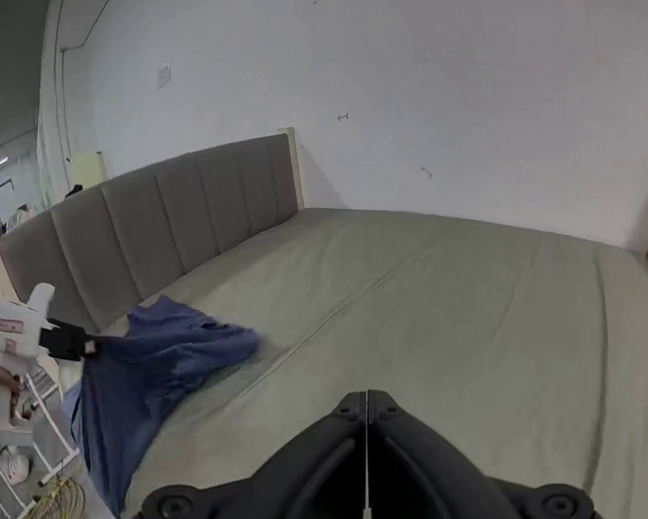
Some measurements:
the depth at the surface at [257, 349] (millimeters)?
472
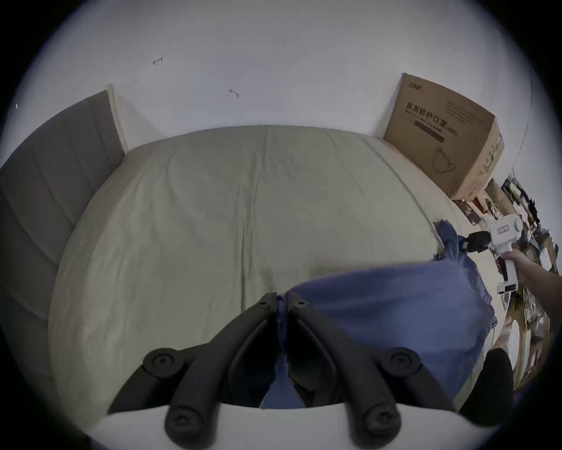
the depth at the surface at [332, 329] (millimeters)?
67
